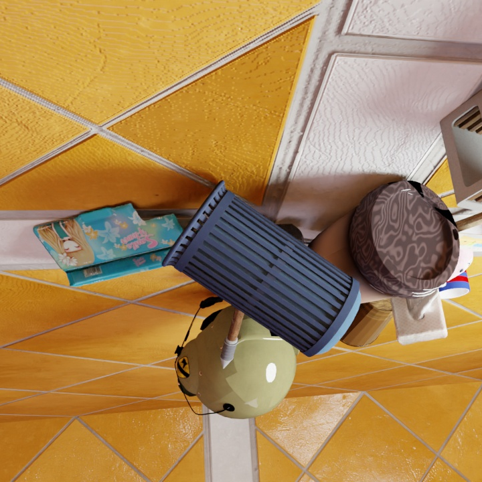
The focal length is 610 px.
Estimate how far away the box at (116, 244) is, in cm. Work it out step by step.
Opposite edges: (52, 258), (182, 226)
Physical span ≈ 20.5 cm
Span in pixels = √((182 − 52)² + (258 − 226)²) = 134 px
Depth = focal length × physical span ÷ span in pixels = 610 × 20.5 ÷ 134 = 93.3 cm
